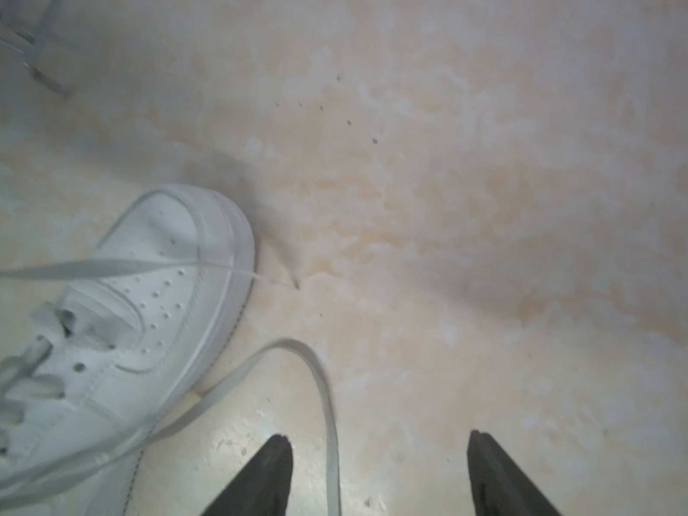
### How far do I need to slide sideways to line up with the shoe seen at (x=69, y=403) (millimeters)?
139 mm to the left

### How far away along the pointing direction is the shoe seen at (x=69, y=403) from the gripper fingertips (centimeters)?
2.7 cm

